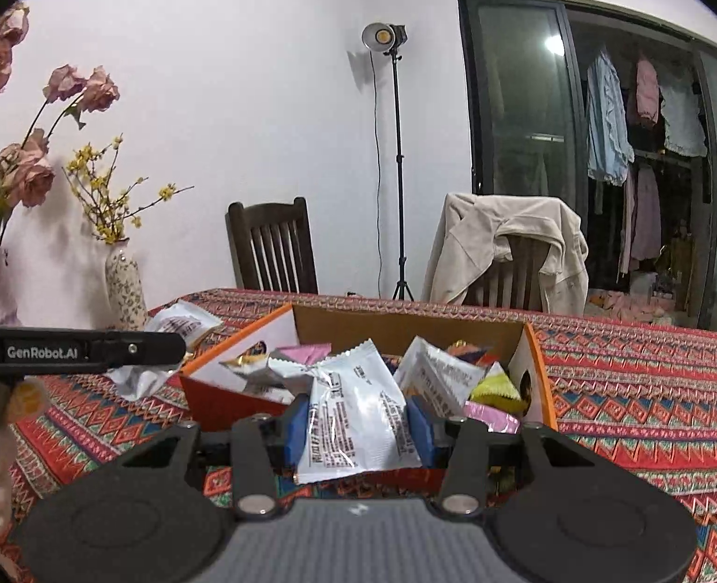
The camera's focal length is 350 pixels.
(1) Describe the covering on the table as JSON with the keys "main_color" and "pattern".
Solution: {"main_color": "red", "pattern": "geometric"}
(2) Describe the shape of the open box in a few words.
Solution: Rectangular, with an open top
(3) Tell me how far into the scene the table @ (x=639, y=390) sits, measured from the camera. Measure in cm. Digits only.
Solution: 33
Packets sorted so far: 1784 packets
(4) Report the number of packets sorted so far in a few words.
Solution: 1784 packets
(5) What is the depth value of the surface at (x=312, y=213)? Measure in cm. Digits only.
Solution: 138
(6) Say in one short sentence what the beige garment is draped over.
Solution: The beige garment is draped over the back of a chair.
